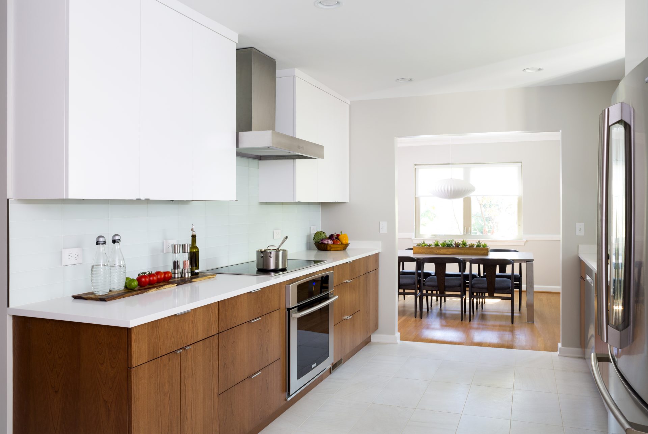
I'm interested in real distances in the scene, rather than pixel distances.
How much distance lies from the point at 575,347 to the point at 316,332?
2400 millimetres

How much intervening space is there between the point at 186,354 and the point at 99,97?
3.71 ft

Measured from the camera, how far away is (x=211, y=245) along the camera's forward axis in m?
3.28

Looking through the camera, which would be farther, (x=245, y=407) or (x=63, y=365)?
(x=245, y=407)

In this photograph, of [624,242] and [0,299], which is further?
[0,299]

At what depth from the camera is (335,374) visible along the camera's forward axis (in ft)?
12.5

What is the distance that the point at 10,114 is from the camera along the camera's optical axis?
2.04m

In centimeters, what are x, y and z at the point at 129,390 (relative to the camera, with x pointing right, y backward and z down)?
(-71, -180, 64)

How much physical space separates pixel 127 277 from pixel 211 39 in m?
1.40

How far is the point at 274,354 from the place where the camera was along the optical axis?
9.34 feet

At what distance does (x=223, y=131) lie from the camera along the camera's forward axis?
9.52ft

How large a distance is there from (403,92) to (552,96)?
1292 mm

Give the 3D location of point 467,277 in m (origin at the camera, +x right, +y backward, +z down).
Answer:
(1.82, -6.25, 0.77)

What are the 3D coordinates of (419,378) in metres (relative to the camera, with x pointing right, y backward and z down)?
(0.72, -3.73, 1.22)

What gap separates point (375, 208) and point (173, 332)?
310 cm

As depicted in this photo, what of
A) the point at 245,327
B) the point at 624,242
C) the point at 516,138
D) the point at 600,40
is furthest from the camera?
the point at 516,138

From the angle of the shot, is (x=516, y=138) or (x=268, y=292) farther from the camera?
(x=516, y=138)

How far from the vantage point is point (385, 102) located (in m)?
4.79

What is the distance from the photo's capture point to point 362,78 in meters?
4.11

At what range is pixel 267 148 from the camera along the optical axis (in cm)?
321

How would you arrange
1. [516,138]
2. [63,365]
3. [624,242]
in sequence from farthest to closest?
[516,138], [63,365], [624,242]

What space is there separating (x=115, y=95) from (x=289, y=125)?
1784 millimetres

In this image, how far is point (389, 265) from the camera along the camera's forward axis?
4.79 m
